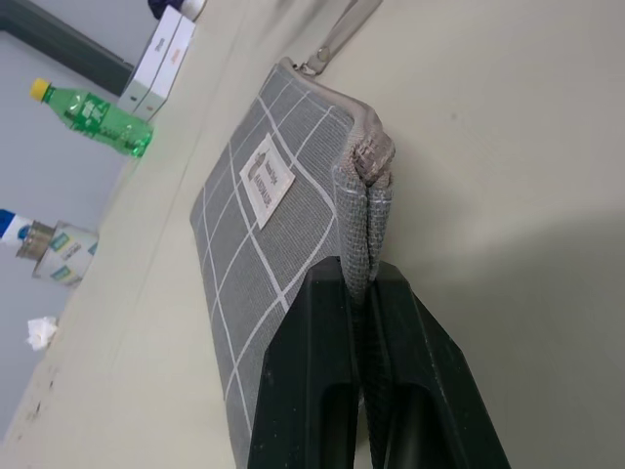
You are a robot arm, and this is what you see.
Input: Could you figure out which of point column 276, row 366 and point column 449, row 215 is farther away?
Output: Point column 449, row 215.
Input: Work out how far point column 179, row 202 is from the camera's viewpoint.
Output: 34.0 cm.
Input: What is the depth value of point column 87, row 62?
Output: 85.7 cm.
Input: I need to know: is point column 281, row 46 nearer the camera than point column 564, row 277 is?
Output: No.
